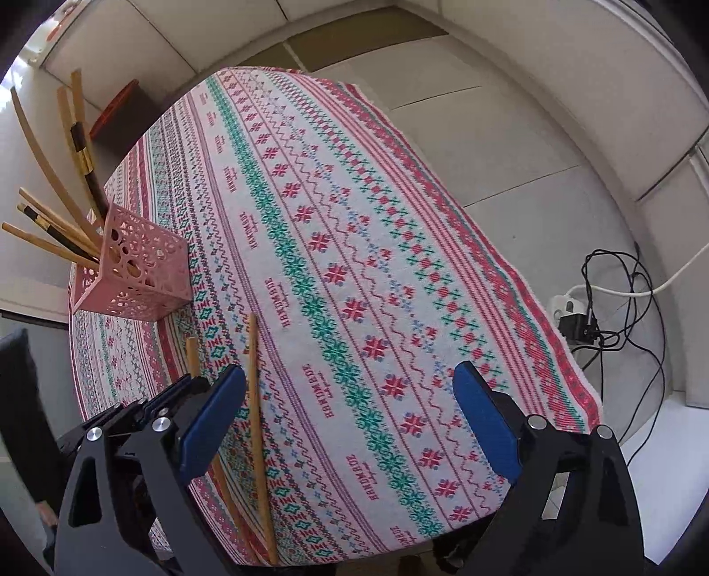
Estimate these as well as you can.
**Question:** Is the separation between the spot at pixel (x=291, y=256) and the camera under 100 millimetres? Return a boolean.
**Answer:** False

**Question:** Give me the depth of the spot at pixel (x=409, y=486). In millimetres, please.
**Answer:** 148 millimetres

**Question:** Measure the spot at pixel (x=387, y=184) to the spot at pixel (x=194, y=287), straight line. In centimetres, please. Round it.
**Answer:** 19 centimetres

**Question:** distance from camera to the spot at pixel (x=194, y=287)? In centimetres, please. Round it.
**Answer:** 22 centimetres

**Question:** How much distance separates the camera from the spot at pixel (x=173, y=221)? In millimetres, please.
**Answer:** 249 millimetres

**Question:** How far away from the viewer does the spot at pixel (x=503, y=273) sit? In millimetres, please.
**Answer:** 173 millimetres

